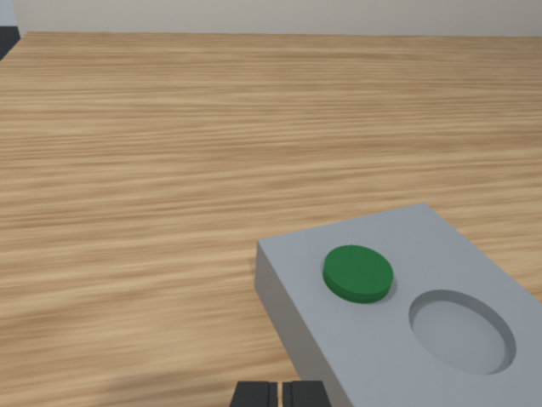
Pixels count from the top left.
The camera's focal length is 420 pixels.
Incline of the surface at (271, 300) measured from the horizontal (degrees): 90
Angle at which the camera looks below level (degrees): 36
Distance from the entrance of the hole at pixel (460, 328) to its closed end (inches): 0.3
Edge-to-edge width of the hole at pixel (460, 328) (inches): 1.8
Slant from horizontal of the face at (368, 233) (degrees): 0
